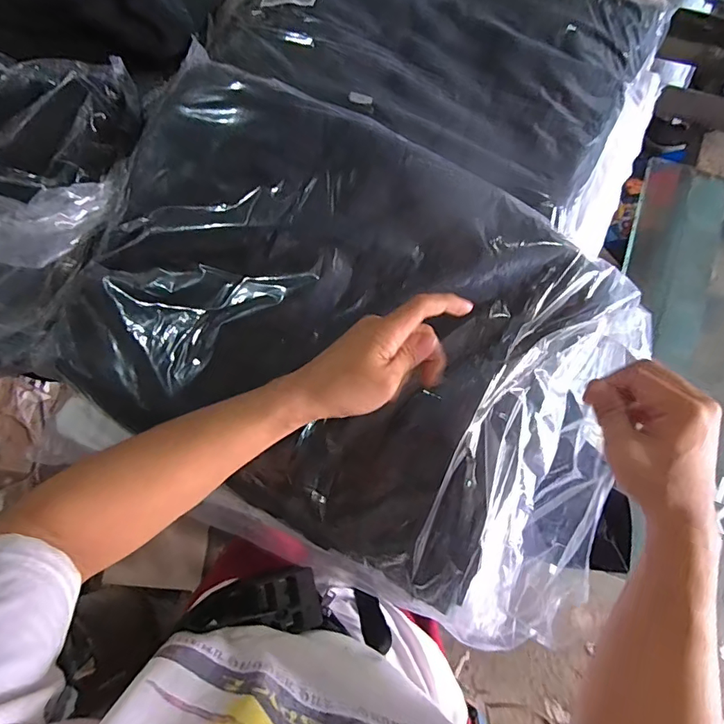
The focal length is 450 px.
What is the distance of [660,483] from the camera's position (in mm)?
307

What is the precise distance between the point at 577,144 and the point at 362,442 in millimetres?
417

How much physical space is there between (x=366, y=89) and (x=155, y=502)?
0.501 metres

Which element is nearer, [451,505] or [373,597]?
[451,505]

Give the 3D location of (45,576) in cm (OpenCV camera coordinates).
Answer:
(-20.2, 13.7, 28.8)

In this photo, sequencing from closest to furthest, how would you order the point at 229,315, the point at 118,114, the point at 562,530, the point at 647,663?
1. the point at 647,663
2. the point at 562,530
3. the point at 229,315
4. the point at 118,114

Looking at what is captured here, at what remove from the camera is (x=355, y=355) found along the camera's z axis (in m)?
0.344

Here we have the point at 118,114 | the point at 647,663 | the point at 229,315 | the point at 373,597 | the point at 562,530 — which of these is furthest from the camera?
the point at 373,597

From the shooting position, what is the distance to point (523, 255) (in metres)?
0.456

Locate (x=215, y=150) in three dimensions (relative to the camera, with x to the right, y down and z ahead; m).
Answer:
(-0.157, -0.227, 0.482)

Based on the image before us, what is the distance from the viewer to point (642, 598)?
0.334m

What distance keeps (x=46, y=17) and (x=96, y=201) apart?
1.070 feet

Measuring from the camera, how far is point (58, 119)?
53.7 centimetres

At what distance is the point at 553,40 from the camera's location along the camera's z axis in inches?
21.66

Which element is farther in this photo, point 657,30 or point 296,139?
point 657,30

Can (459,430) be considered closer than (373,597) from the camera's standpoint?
Yes

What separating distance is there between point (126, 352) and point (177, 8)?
0.530 metres

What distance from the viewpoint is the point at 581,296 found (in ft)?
1.514

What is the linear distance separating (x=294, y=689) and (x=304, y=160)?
479 millimetres

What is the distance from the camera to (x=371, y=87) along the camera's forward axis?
1.759ft

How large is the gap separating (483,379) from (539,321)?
8.7 cm

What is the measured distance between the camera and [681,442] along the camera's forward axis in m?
0.302

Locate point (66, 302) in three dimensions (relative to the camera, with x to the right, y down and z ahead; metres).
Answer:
(-0.334, -0.068, 0.507)
